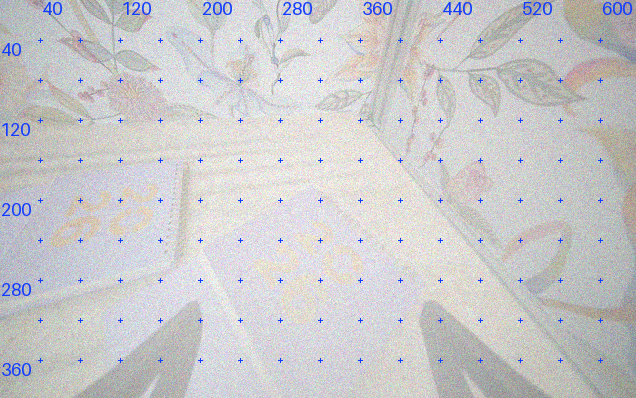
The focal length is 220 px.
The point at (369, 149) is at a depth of three hundred seventy-six millimetres.
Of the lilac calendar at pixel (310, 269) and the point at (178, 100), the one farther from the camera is the point at (178, 100).
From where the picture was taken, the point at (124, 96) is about three hundred eighty-five millimetres away.
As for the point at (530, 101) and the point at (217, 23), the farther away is the point at (217, 23).
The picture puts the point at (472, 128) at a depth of three hundred eleven millimetres.
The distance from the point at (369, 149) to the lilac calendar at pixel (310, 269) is two hundred forty-one millimetres.
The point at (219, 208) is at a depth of two hundred sixty-one millimetres.
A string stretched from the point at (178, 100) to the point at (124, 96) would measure eighty-three millimetres.
